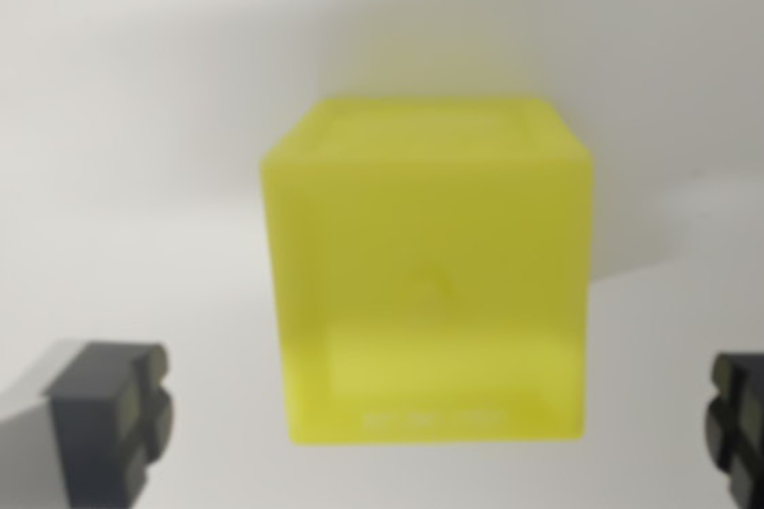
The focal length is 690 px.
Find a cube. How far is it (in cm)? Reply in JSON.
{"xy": [430, 219], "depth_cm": 11.4}
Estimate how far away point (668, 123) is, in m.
0.16
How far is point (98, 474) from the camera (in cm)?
9.0
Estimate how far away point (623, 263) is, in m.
0.17
